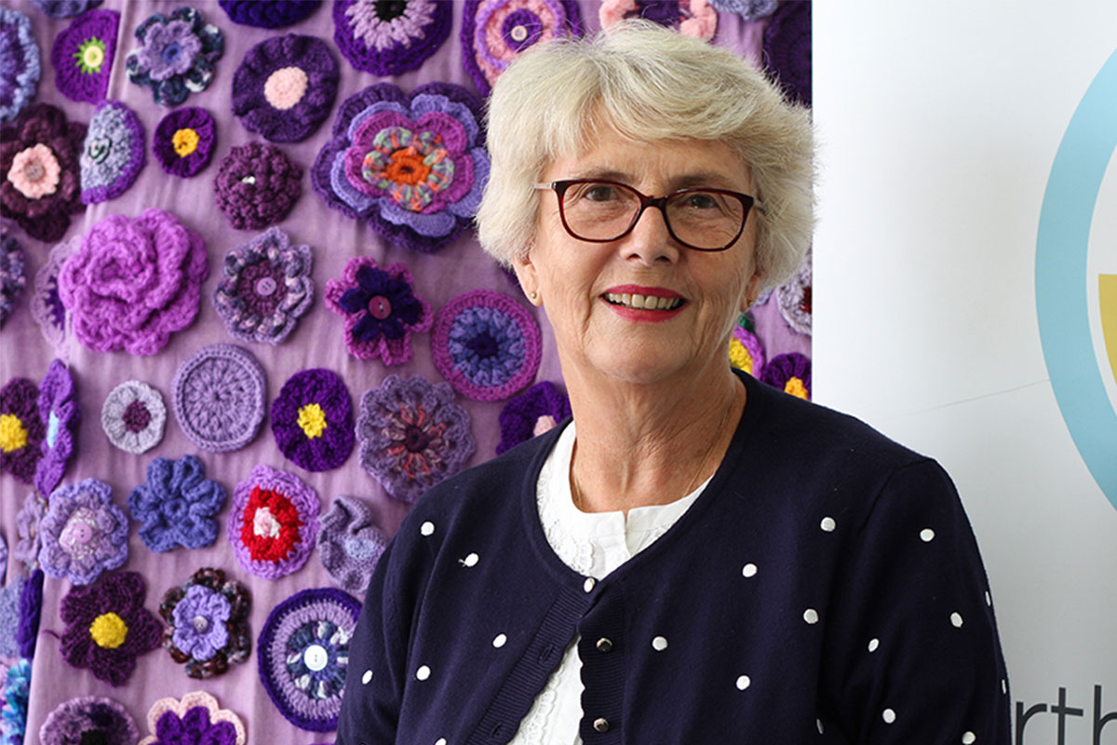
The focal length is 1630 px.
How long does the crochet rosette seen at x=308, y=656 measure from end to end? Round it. 11 cm.
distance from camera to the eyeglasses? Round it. 100 cm.
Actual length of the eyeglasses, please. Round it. 14 cm.
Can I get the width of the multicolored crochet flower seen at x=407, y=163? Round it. 14 cm.
